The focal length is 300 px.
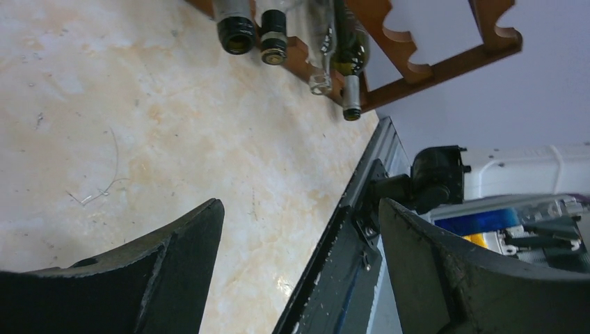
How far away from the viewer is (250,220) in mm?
280

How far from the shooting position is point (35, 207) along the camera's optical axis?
15.6cm

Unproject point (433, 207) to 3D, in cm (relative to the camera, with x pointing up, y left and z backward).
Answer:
(-6.0, -19.5, -43.8)

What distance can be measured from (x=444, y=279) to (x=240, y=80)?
0.289 meters

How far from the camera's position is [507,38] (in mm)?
390

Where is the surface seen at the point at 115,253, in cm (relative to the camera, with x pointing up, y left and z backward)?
(-2.4, 5.1, -8.2)

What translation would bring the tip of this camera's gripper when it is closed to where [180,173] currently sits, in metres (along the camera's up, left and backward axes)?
(0.014, 0.092, -0.083)

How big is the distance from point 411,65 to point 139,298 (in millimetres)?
455

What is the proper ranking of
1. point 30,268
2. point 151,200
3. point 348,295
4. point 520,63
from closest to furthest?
point 30,268, point 151,200, point 348,295, point 520,63

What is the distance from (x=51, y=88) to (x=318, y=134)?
31.0 centimetres

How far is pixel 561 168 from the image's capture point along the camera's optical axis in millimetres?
375

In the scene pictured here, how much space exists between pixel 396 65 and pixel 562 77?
1.381 ft

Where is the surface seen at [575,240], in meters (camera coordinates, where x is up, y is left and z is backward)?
(-0.285, -1.069, -1.155)

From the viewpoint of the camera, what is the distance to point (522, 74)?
0.615 m

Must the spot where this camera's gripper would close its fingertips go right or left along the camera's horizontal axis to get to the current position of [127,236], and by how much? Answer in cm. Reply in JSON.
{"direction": "left", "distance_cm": 10.9}

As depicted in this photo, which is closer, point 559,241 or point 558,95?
point 558,95

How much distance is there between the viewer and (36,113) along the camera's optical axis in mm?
167

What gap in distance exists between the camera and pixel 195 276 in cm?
11.1

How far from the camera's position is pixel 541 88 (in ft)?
2.013

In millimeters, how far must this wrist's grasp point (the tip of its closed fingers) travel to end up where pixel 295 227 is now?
189

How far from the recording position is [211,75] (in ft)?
0.948

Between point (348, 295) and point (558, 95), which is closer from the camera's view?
point (348, 295)

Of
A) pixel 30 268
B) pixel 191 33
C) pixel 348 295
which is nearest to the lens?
pixel 30 268

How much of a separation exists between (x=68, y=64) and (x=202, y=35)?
0.134 metres

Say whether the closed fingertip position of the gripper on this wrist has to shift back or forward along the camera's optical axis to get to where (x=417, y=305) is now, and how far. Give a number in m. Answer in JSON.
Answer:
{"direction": "back", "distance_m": 0.048}

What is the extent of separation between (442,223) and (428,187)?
1.570 ft

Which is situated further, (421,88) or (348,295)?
(421,88)
